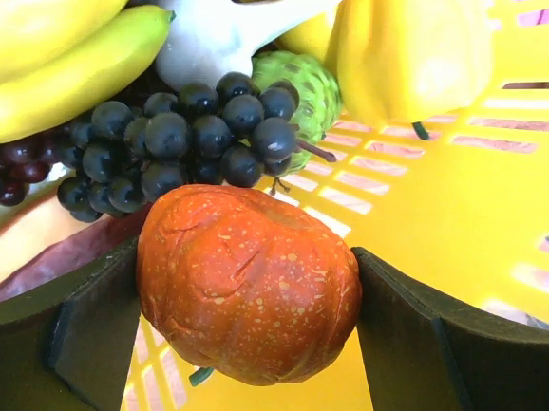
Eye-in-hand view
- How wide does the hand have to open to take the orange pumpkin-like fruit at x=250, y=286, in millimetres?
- 73 millimetres
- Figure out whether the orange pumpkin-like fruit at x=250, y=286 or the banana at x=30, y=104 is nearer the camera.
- the orange pumpkin-like fruit
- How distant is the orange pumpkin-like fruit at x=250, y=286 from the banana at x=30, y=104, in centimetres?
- 12.5 centimetres
